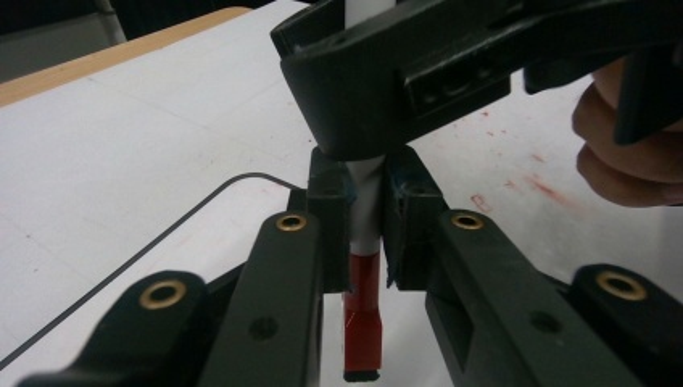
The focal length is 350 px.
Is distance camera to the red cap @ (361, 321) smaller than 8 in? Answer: Yes
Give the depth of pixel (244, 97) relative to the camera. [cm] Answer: 28.9 cm
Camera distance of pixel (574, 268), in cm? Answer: 17.0 cm
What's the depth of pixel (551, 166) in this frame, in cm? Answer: 22.8 cm
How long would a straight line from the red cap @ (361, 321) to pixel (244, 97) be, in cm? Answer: 23.8 cm
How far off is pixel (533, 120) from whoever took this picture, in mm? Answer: 270 mm
